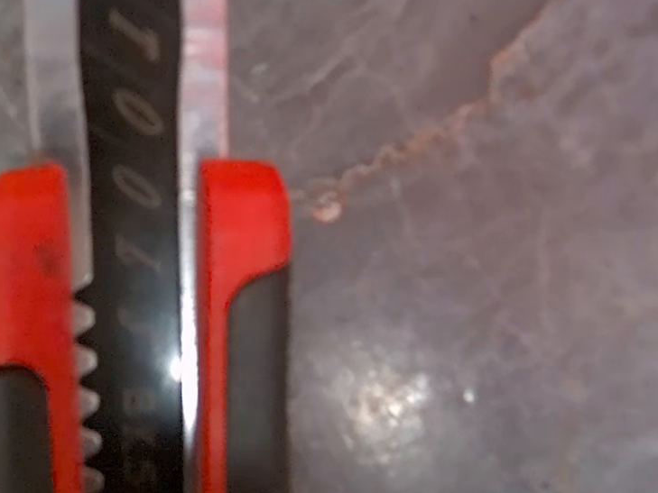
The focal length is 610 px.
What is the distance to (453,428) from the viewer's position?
0.101m

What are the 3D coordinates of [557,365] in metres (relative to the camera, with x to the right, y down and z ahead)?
(0.032, 0.017, 0.104)

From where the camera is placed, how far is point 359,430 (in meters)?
0.098

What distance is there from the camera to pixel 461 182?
0.096 m

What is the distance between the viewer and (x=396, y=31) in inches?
3.57

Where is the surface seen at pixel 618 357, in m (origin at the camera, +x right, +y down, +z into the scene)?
(0.040, 0.016, 0.106)

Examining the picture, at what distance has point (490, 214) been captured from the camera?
0.321 ft

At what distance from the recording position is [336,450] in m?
0.097

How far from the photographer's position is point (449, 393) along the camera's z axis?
0.329 feet

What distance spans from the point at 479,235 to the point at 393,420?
2.8 cm

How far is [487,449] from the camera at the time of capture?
10.3cm

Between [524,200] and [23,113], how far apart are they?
0.072 meters

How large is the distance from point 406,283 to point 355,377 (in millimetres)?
15

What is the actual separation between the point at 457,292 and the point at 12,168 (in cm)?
6.7

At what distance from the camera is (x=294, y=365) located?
0.094 metres

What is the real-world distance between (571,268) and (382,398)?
3.2 cm

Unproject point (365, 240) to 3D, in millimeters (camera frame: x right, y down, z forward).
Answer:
(4, -1, 94)

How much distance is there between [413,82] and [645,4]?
31mm
